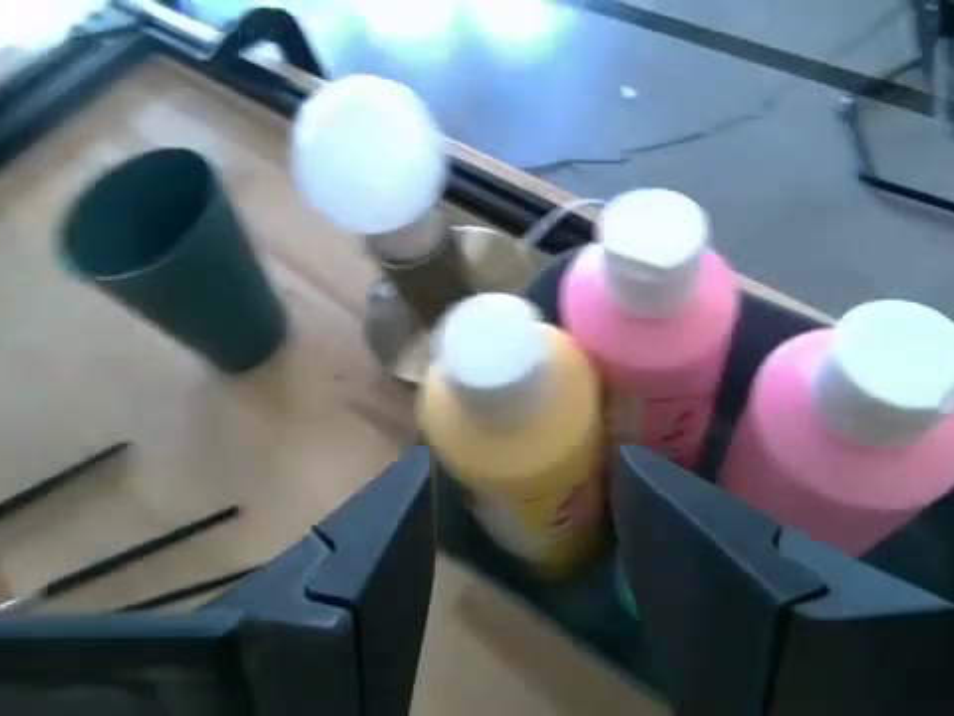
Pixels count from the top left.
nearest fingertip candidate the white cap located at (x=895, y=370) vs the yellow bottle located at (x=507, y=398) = yellow bottle
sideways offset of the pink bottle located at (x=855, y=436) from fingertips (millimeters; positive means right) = 76
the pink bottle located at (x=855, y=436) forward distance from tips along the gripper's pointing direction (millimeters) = 34
